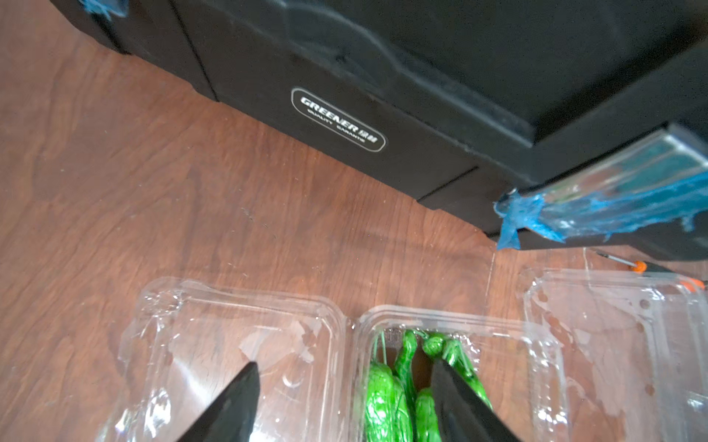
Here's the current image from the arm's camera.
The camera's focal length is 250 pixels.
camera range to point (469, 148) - 0.107 m
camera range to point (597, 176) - 0.097 m
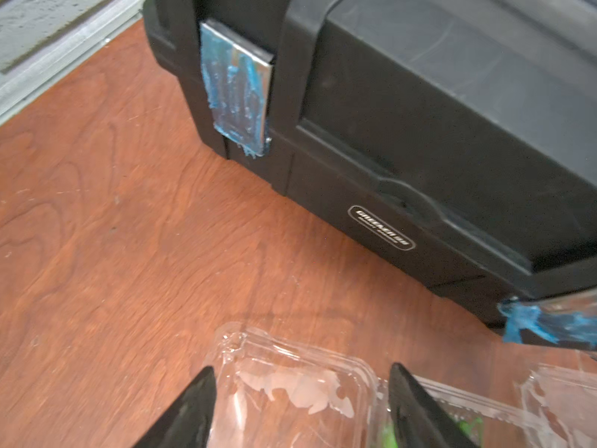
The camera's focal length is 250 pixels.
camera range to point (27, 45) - 0.278 m
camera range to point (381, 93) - 0.115 m
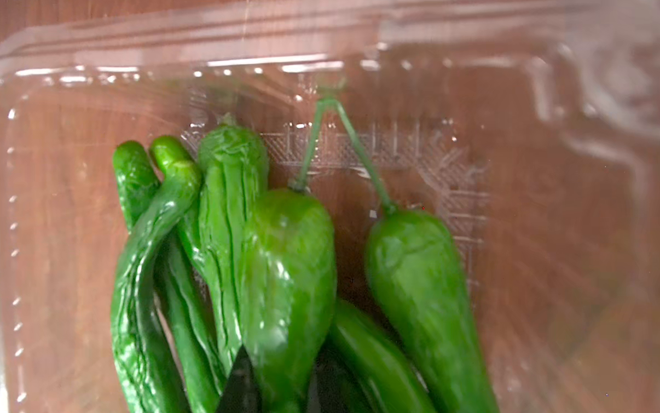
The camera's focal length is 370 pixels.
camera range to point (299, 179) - 0.109 m
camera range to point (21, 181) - 0.137 m
